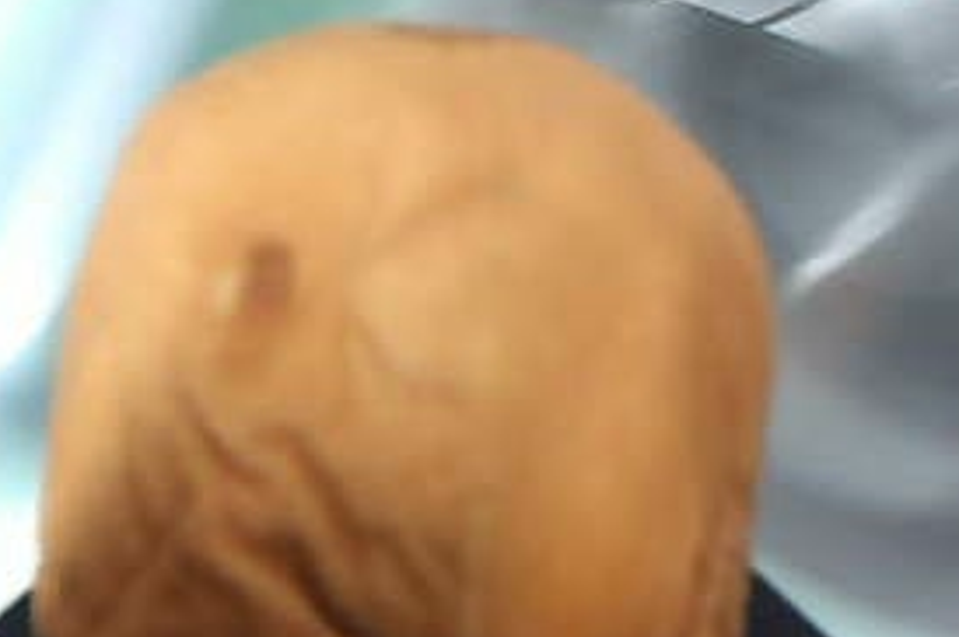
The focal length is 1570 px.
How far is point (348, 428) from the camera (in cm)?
8.3
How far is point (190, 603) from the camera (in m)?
0.08
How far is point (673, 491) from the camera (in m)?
0.09
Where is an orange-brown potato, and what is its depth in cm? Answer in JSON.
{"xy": [418, 386], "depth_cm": 8.3}
